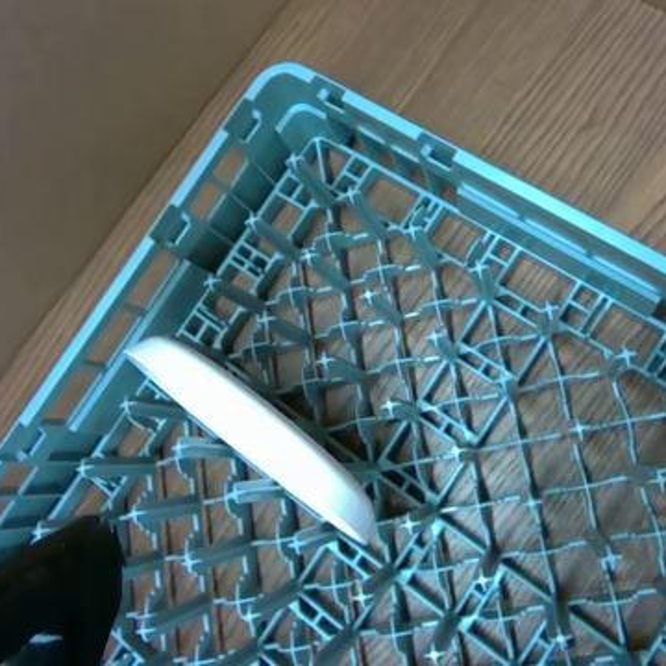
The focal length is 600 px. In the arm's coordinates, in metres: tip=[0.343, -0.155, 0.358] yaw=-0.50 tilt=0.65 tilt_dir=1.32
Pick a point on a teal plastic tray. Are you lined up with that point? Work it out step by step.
Teal plastic tray: at (563, 400)
Going straight down, the gripper lands at: (493, 473)
Error right in the picture ≈ 0.052 m
Error up in the picture ≈ 0.053 m
Picture right, in the arm's axes = (cos(yaw), sin(yaw)) = (cos(-0.50), sin(-0.50)) = (0.878, -0.479)
Picture up, in the arm's axes = (-sin(yaw), cos(yaw)) = (0.479, 0.878)
Move = error right * picture right + error up * picture up = 0.052 * (0.878, -0.479) + 0.053 * (0.479, 0.878) = (0.071, 0.022) m
Goal = tip + move = (0.343, -0.155) + (0.071, 0.022) = (0.414, -0.133) m
Distance to move = sqrt(0.071^2 + 0.022^2) = 0.074 m
Lined up (within 0.02 m)? 0.074 >= 0.02, so no
